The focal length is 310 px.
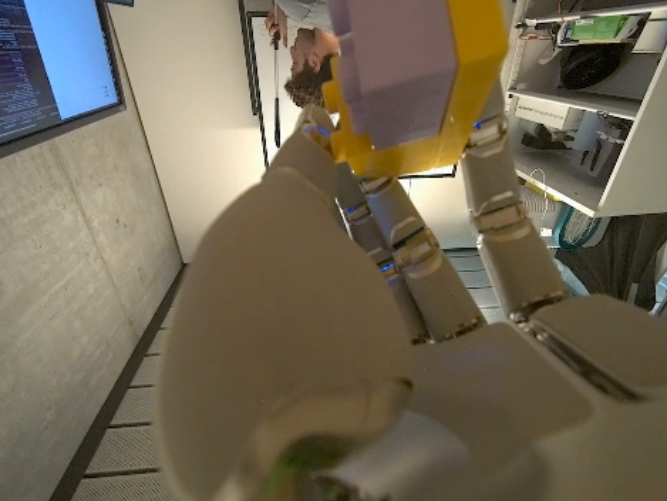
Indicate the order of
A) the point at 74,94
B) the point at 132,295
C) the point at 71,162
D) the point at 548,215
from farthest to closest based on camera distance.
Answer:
the point at 132,295 → the point at 548,215 → the point at 71,162 → the point at 74,94

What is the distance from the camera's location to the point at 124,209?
1791 millimetres

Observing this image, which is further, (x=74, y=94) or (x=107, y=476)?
(x=107, y=476)

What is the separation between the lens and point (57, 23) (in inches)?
30.74

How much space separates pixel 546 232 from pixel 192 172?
2.192 metres

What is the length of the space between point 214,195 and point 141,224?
19.73 inches

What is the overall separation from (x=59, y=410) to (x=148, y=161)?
4.604 feet

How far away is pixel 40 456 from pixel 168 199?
1.521 metres

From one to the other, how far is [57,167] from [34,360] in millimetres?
718

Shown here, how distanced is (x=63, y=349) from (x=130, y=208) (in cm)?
81.4

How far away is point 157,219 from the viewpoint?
2149 mm

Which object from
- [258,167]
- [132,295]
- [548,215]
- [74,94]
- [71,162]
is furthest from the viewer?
[258,167]

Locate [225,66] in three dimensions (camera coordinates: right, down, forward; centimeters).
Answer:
(-63.3, -98.6, 190.1)

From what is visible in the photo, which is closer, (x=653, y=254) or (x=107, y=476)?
(x=107, y=476)

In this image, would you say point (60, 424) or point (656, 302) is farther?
point (656, 302)

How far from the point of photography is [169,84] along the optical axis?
75.59 inches

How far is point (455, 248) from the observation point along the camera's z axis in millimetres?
2626

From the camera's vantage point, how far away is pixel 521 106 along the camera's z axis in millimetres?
1898

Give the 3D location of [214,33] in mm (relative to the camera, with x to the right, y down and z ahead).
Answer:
(-668, -1108, 1823)

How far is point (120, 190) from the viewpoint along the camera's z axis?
1.764 meters

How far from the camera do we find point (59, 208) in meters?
1.329

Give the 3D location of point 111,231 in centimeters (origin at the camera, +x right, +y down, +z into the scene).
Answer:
(-116.3, -8.8, 166.2)

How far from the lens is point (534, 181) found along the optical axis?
163.1cm
